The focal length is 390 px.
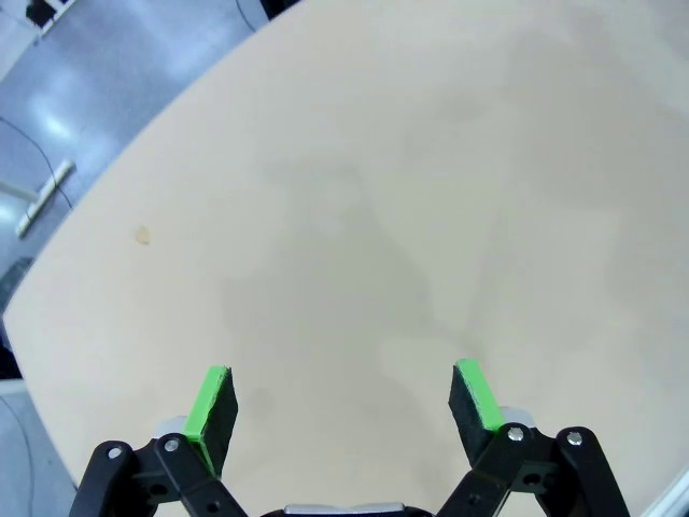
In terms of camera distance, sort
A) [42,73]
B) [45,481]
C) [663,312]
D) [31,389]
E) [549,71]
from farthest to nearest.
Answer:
[42,73] → [45,481] → [31,389] → [549,71] → [663,312]

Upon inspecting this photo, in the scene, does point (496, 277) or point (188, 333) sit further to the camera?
point (188, 333)

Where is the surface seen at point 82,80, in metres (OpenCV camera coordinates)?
(-1.409, -1.008, 1.615)

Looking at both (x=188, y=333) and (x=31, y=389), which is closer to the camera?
(x=188, y=333)

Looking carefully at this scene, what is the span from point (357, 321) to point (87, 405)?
11.54 inches

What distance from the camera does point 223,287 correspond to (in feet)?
1.031

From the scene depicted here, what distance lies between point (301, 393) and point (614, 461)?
26.7 cm

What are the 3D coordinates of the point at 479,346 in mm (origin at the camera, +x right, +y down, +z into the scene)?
(102, 59, 273)

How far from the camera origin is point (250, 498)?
0.284 meters

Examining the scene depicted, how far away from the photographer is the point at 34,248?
1510mm

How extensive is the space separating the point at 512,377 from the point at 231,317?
225 millimetres

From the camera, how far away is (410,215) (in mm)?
296

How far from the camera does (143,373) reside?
0.317 m

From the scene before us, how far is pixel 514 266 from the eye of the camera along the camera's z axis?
277 mm

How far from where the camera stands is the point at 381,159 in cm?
30.7

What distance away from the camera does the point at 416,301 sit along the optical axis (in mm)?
286

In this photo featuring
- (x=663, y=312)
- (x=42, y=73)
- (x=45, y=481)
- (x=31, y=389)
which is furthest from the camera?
(x=42, y=73)

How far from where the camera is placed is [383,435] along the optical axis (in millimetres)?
275

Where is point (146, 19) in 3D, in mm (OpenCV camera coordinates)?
(-1033, -1304, 1594)

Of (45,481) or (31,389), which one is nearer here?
(31,389)

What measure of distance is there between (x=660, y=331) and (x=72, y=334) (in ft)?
1.826

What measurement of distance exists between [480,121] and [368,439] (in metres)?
0.271

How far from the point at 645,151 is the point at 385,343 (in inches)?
11.52
